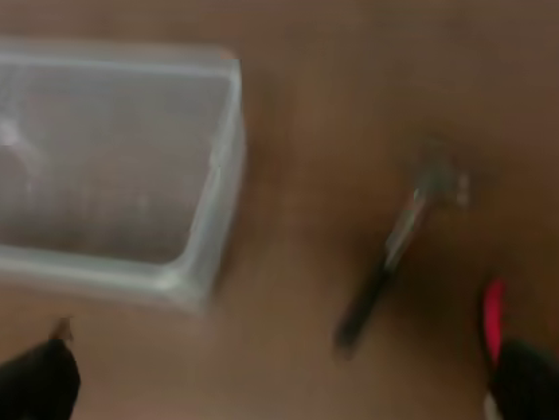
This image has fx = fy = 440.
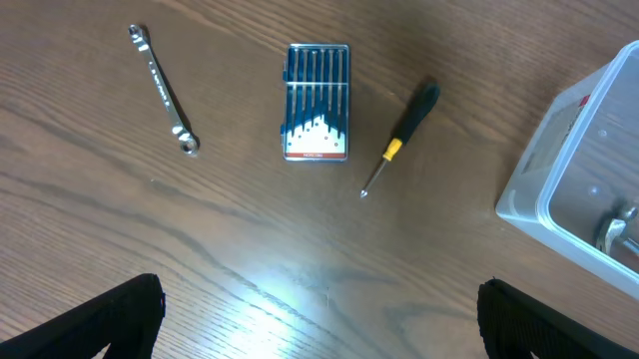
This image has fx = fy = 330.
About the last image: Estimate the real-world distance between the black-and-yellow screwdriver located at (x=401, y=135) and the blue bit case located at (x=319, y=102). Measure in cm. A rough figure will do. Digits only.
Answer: 10
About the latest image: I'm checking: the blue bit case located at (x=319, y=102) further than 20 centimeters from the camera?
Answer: Yes
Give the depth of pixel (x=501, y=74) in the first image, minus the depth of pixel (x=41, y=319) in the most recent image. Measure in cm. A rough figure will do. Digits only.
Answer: 7
